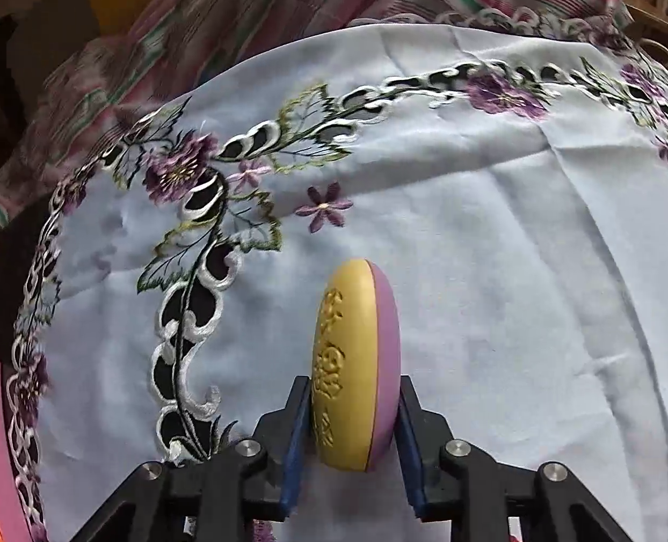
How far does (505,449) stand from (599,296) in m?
0.08

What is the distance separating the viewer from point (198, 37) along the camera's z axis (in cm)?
34.2

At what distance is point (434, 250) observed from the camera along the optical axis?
14.4 centimetres

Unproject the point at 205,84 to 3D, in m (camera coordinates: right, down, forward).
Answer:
(-0.116, -0.169, 0.246)

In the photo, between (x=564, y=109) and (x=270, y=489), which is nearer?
(x=270, y=489)

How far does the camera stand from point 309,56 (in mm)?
230

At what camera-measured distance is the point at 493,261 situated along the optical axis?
13.6 centimetres

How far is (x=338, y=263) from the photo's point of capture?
15.1cm

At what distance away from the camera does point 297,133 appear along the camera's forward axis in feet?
0.65

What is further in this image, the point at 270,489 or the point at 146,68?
the point at 146,68

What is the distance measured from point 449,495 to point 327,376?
0.05 metres

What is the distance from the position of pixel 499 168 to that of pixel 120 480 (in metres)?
0.26

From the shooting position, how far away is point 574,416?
9.8 cm

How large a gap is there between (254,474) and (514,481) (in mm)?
66

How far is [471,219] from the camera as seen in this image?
147 millimetres

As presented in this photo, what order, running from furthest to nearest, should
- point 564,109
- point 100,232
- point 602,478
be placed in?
point 100,232 > point 564,109 > point 602,478

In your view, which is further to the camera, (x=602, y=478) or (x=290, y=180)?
(x=290, y=180)

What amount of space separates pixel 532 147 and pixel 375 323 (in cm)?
14.9

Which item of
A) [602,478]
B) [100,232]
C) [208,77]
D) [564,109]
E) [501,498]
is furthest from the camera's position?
[208,77]

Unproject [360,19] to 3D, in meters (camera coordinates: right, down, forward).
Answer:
(0.022, -0.249, 0.255)

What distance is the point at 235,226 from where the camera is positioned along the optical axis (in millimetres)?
174

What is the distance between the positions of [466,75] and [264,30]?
0.26 metres

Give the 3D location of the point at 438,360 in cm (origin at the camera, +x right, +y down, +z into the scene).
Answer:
(4.1, 3.5, 12.2)
